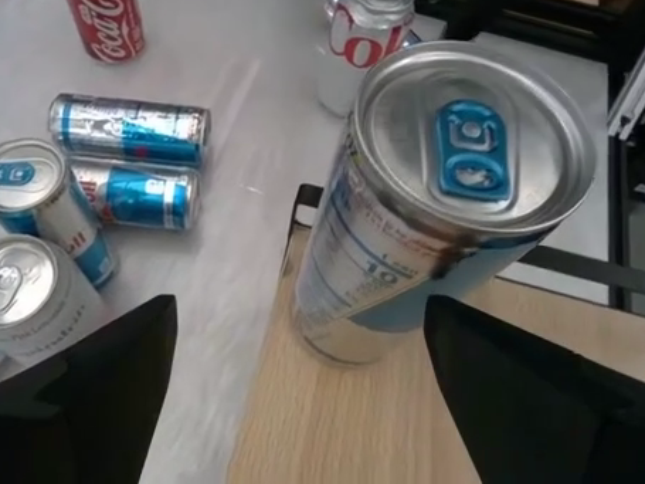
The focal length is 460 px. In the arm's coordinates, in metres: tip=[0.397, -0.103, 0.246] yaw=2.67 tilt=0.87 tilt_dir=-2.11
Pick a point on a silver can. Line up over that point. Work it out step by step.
Silver can: at (421, 216)
Where the gripper would land: (263, 394)
Gap right in the picture ≈ 0.023 m
Gap up in the picture ≈ 0.012 m
Picture right, in the arm's axes = (cos(yaw), sin(yaw)) = (cos(2.67), sin(2.67)) = (-0.891, 0.454)
Picture up, in the arm's axes = (-sin(yaw), cos(yaw)) = (-0.454, -0.891)
Move = gap right × picture right + gap up × picture up = 0.023 × (-0.891, 0.454) + 0.012 × (-0.454, -0.891) = (-0.026, 0.000) m
Target = tip + move = (0.397, -0.103) + (-0.026, 0.000) = (0.371, -0.103) m
Distance to move = √((-0.026)² + 0.000²) = 0.026 m
Lined up before moving (within 0.02 m)? 0.026 ≥ 0.02, so no
